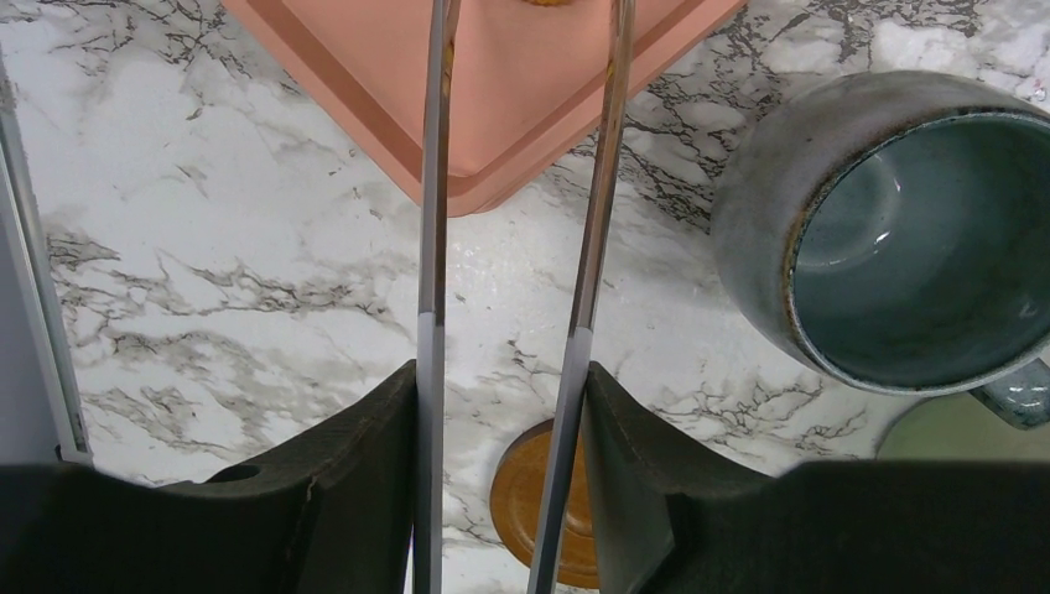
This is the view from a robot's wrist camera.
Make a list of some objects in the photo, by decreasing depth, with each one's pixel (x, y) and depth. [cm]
brown round coaster: [516, 489], 28.0 cm
light green round coaster: [955, 427], 22.6 cm
dark green ceramic mug: [889, 233], 21.0 cm
pink tray: [528, 86], 20.0 cm

